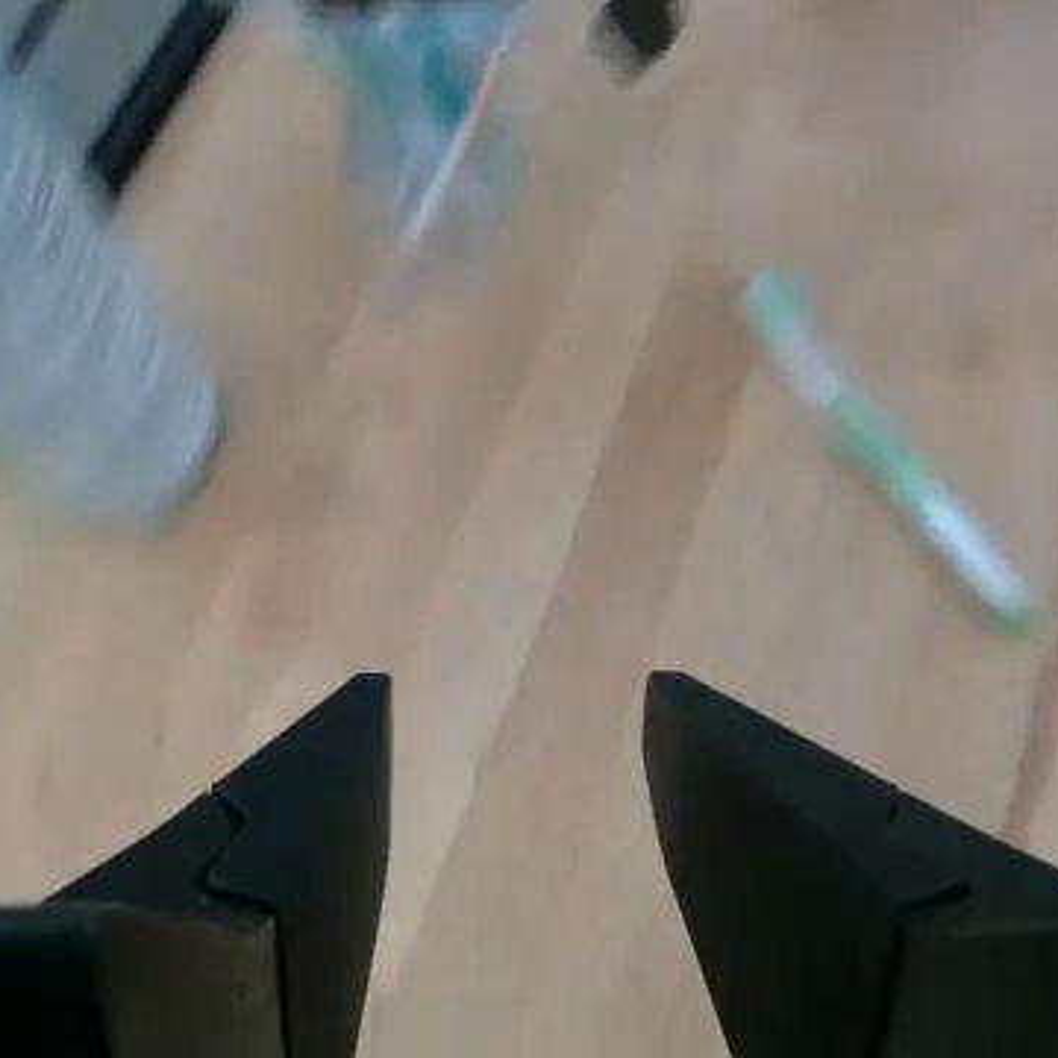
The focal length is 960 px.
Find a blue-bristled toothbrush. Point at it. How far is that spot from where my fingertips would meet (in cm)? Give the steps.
Where the fingertips would meet: at (513, 705), depth ≈ 11.0 cm
Blue-bristled toothbrush: at (865, 436), depth ≈ 40.9 cm
Ahead = object depth − fingertip depth = 40.9 − 11.0 = 29.9 cm
Right of the fingertips ≈ 18.0 cm
Down from the fingertips ≈ -6.3 cm
Distance = √(ahead² + right² + down²) = √(29.9² + 18.0² + (-6.3)²) = 35.5 cm
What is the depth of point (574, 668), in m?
0.39
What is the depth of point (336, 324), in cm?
47.1
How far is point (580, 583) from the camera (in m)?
0.41
